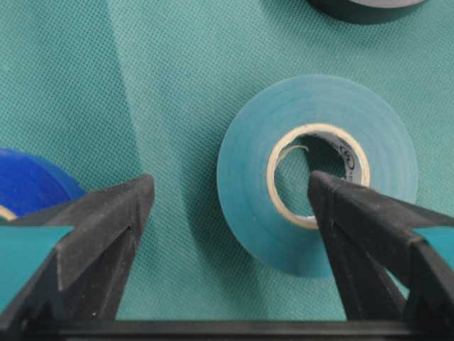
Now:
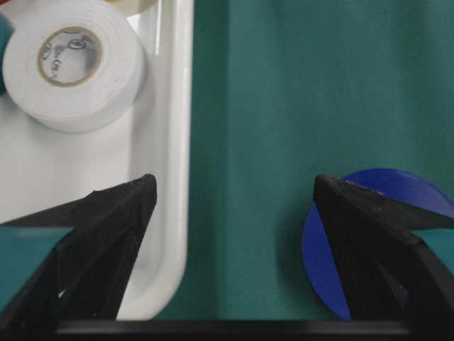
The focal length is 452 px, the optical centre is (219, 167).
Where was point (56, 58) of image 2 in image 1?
out of view
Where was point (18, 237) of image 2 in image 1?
on the gripper
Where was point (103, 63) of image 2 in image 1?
out of view
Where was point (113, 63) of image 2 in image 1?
out of view
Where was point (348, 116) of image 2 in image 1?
out of view
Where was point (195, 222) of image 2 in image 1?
out of view
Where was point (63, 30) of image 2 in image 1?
out of view
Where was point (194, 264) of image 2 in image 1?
out of view
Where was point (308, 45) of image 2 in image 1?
out of view
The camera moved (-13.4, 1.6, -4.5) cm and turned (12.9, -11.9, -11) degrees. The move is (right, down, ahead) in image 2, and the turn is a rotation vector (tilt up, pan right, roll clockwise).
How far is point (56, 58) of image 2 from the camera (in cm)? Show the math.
Match in image 1: out of view, so can't triangulate
Estimated depth ≈ 26.3 cm
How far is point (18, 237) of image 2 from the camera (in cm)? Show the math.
Match in image 1: it moves with the camera, so can't triangulate
Estimated depth ≈ 9.9 cm
